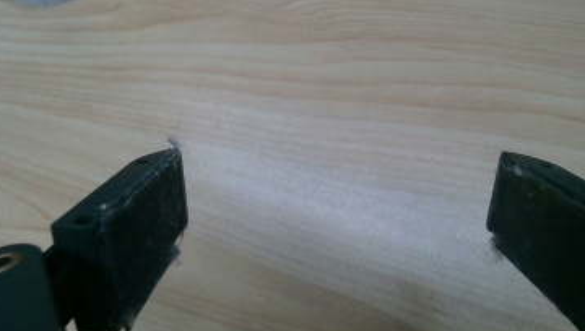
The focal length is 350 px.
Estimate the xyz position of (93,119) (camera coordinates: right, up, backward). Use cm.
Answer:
(-9.2, 2.2, -16.7)

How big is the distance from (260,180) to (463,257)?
82 millimetres

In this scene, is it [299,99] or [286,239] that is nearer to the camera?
[286,239]

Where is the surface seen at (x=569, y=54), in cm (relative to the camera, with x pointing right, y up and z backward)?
(14.1, 5.7, -17.1)

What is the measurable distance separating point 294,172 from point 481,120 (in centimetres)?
8.7

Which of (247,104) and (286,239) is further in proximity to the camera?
(247,104)

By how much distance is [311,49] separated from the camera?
0.18m

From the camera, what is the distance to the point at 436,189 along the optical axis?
0.456 feet

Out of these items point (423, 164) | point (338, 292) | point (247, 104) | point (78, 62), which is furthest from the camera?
point (78, 62)

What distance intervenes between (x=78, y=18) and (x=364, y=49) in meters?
0.16

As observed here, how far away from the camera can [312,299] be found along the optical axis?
122 mm

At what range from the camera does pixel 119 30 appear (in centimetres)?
19.7

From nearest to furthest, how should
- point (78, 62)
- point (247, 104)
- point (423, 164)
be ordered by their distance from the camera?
point (423, 164), point (247, 104), point (78, 62)

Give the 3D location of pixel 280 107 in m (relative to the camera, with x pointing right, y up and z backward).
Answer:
(-0.005, 0.027, -0.163)

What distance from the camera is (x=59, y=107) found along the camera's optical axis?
0.562 feet

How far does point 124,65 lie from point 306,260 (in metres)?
0.14

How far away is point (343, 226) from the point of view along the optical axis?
13.4cm

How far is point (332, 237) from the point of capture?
132 mm

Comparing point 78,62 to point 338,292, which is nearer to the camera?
point 338,292

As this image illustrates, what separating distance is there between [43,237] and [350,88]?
0.463ft

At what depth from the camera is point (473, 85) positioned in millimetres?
164

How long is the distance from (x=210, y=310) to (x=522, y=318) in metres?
0.10

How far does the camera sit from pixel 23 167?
6.14 inches
